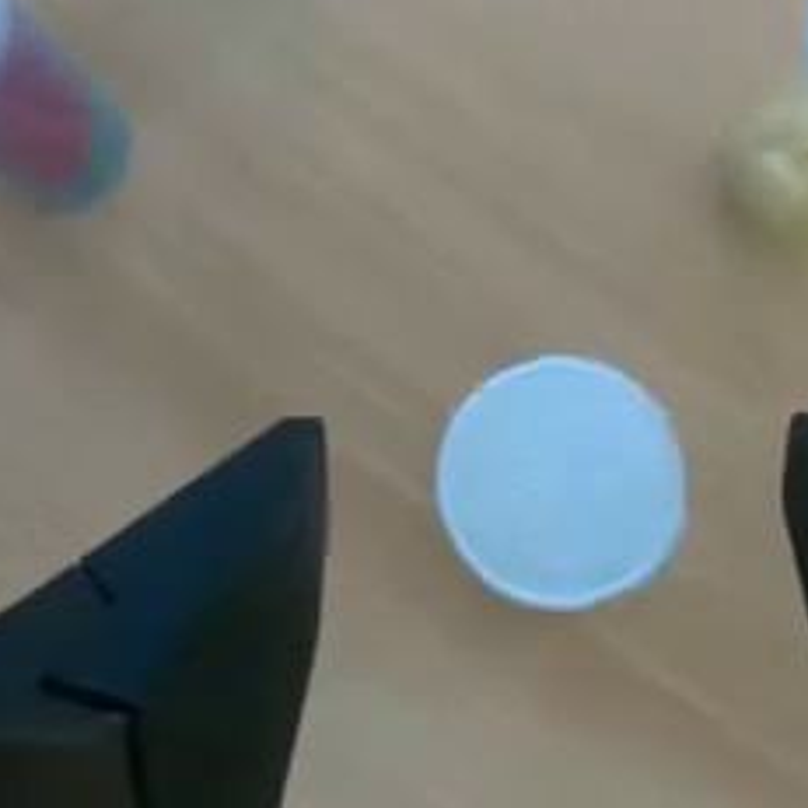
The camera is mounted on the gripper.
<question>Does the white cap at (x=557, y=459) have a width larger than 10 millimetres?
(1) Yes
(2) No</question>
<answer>(1)</answer>
